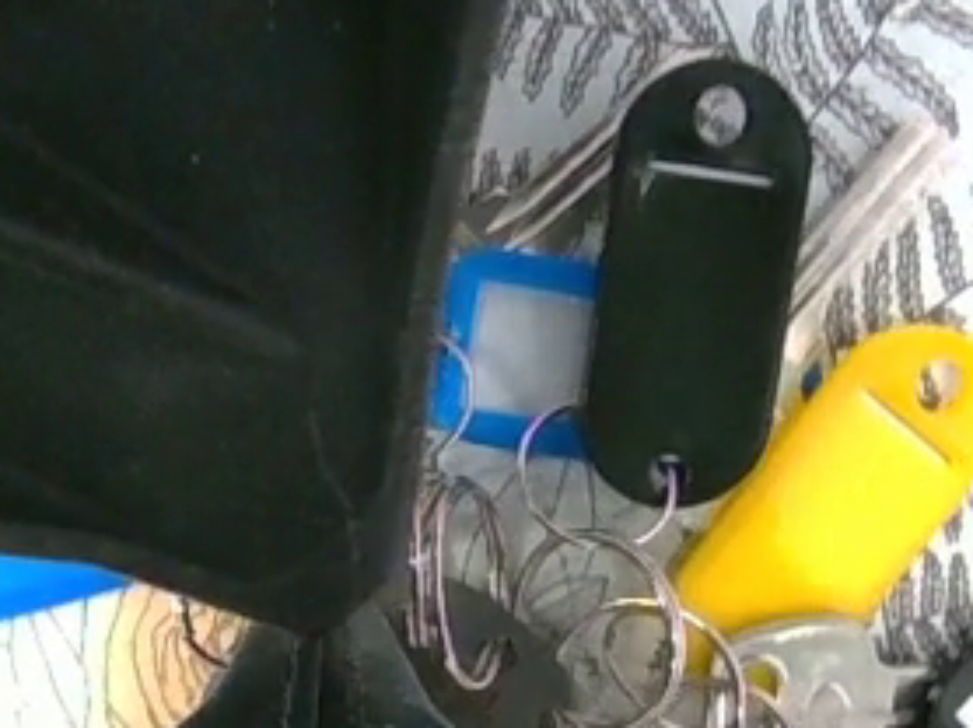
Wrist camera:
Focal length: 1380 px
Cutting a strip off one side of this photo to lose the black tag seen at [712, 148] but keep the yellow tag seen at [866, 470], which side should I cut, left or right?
left
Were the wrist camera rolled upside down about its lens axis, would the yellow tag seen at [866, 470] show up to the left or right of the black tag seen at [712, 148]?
left
